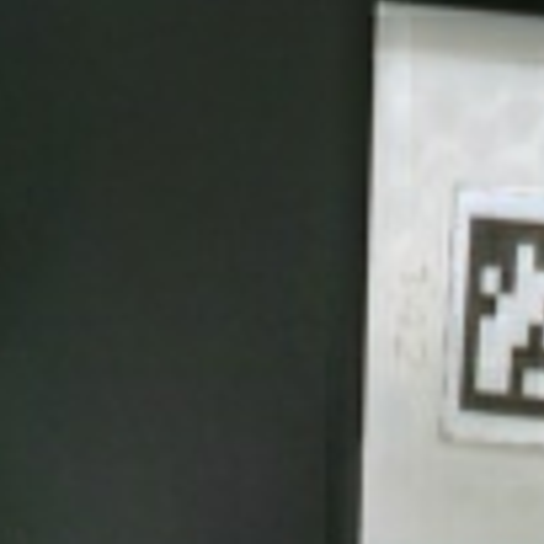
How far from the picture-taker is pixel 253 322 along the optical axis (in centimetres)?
14.8

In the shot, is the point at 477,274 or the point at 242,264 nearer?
the point at 477,274

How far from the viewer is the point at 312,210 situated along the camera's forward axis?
141 millimetres

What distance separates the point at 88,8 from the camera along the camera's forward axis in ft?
0.448

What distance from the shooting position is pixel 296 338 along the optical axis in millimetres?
148

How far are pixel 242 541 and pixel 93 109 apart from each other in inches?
2.10

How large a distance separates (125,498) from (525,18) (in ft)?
0.288

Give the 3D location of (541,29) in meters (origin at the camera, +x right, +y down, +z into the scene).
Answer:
(0.040, -0.020, 0.120)

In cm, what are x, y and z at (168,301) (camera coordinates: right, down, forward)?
(-1.8, 0.3, 14.9)

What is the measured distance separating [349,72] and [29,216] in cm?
5.6

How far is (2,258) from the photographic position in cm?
15.1

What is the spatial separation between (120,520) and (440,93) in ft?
0.261

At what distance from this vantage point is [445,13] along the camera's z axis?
4.82 inches

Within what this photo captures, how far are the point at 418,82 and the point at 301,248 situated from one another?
32mm

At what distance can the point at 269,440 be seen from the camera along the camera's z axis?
6.08 inches

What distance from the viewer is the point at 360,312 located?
0.145 m

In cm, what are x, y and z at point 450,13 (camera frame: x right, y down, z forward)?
(2.6, -2.2, 12.2)

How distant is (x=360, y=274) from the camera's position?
0.143 metres
